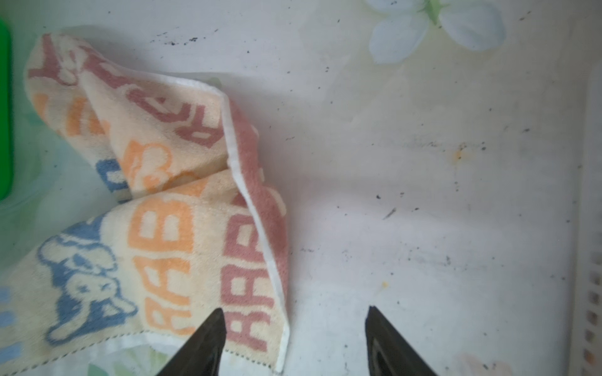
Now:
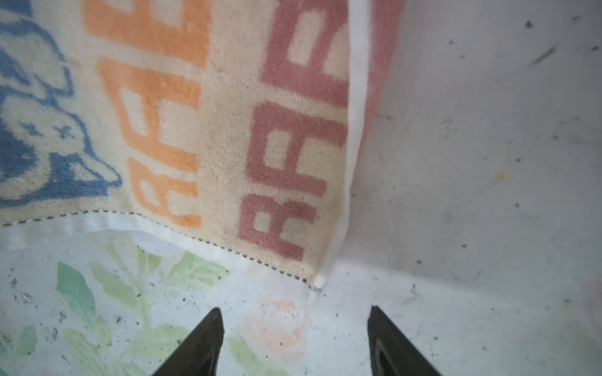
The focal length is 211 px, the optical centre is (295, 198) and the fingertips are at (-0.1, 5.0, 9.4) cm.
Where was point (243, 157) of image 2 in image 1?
[218, 292]
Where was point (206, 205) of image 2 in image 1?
[198, 318]
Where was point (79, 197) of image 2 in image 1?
[104, 329]
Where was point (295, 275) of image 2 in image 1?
[263, 363]
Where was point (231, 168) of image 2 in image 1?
[211, 299]
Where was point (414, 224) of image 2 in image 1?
[338, 319]
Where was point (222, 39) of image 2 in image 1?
[200, 240]
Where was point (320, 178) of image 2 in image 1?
[269, 297]
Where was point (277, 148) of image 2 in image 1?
[238, 285]
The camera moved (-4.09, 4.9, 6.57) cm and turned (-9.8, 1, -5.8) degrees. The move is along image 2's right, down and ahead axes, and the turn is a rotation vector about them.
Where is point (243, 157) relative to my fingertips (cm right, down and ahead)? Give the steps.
In image 1: (218, 292)
Lens distortion: small, but non-square pixels can throw off triangulation
Depth ≈ 10.4 cm
Right of the camera = (x − centre x) × depth / focal length = (243 − 295) × 10.4 / 211 = -2.6 cm
Down from the camera = (y − centre y) × depth / focal length = (157 − 198) × 10.4 / 211 = -2.0 cm
Offset = (right, down, depth) − fingertips = (-2.6, -2.0, 10.4) − (-0.1, 5.0, 9.4) = (-2.5, -7.0, 1.0) cm
If I closed now, would that point be between the fingertips? no
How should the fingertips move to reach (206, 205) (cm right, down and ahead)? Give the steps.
In image 1: (198, 318)
Lens distortion: small, but non-square pixels can throw off triangulation
Depth ≈ 12.1 cm
Right of the camera = (x − centre x) × depth / focal length = (206 − 295) × 12.1 / 211 = -5.1 cm
Down from the camera = (y − centre y) × depth / focal length = (205 − 198) × 12.1 / 211 = 0.4 cm
Offset = (right, down, depth) − fingertips = (-5.1, 0.4, 12.1) − (-0.1, 5.0, 9.4) = (-5.0, -4.6, 2.7) cm
If I closed now, would that point be between the fingertips? no
